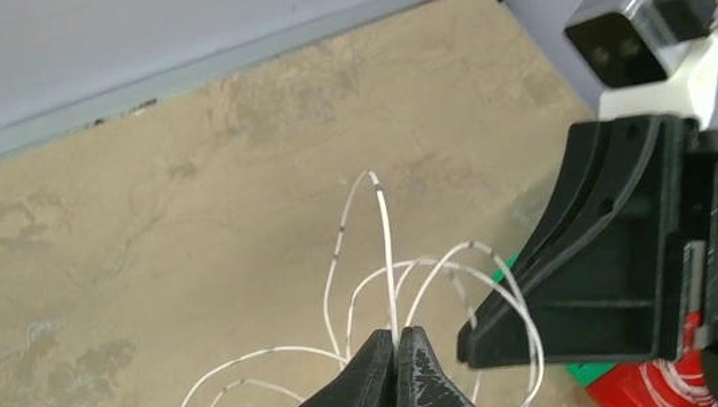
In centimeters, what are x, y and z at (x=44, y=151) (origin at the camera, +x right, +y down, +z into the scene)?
(-25.1, -4.1, 50.1)

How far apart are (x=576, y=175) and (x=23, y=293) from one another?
404mm

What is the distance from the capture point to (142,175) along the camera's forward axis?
0.505m

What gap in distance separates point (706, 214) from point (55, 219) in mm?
456

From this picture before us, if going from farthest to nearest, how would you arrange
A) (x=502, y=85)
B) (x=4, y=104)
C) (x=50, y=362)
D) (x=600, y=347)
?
1. (x=502, y=85)
2. (x=4, y=104)
3. (x=50, y=362)
4. (x=600, y=347)

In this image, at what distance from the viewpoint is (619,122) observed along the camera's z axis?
9.11 inches

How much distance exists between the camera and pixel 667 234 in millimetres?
219

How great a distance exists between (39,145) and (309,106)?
8.84 inches

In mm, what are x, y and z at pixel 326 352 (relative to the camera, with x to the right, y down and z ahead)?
(-25, 120, 463)

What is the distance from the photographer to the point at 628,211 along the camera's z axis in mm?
223

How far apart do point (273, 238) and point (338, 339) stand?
0.102m

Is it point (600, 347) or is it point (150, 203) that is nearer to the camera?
point (600, 347)

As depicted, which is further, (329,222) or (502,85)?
(502,85)

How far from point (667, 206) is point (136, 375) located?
379 millimetres

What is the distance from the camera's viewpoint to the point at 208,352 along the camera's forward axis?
45.0 centimetres

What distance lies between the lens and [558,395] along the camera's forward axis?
476mm

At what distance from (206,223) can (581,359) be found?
352mm

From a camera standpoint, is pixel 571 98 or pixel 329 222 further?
pixel 571 98

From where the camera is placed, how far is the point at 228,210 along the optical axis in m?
0.504

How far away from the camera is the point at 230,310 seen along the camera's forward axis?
46.7 centimetres

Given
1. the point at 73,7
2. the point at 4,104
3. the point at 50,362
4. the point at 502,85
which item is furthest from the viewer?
the point at 502,85

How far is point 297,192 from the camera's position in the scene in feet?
1.709

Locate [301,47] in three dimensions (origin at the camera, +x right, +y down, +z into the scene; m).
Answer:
(-0.055, -0.153, 0.592)
